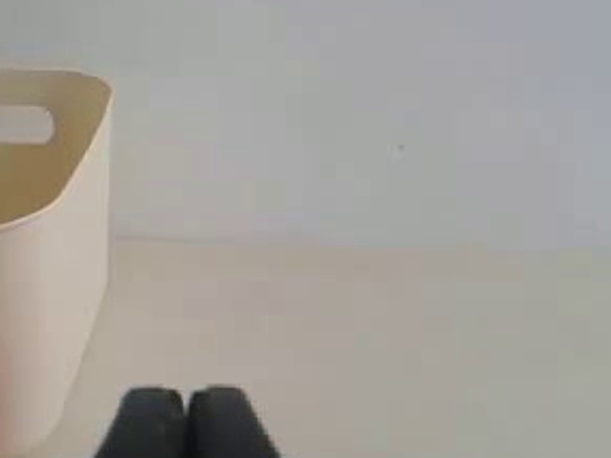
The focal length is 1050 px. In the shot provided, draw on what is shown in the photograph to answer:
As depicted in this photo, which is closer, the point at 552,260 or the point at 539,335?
the point at 539,335

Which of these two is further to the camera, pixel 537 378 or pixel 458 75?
pixel 458 75

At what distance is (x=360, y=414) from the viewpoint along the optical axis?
59.0 centimetres

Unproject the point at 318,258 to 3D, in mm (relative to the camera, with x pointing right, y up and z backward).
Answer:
(9, -21, -745)

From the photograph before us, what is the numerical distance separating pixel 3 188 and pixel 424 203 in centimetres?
29.3

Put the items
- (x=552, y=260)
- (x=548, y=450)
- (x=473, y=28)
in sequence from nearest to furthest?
1. (x=548, y=450)
2. (x=473, y=28)
3. (x=552, y=260)

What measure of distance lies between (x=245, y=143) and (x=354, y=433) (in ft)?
0.78

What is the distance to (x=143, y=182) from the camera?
0.75m

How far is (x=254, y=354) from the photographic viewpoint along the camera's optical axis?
63.6 centimetres

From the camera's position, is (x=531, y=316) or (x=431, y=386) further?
(x=531, y=316)

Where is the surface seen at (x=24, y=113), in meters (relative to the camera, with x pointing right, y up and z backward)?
(-0.191, 0.078, -0.696)

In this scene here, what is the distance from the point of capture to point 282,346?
2.116 ft

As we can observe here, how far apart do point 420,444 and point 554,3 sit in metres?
0.29

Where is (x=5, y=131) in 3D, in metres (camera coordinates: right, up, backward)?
(-0.205, 0.067, -0.700)

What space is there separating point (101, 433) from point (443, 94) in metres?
0.32

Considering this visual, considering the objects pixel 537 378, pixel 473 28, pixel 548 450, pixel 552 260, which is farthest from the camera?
pixel 552 260

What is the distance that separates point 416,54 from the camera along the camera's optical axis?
2.290ft

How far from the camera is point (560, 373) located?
63.5cm

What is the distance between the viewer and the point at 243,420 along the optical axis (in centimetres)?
10.7

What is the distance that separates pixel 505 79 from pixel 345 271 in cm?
16.6

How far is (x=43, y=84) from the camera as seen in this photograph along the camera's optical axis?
2.185 feet

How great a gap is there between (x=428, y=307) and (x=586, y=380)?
0.11 m

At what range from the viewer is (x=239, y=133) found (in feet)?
2.39
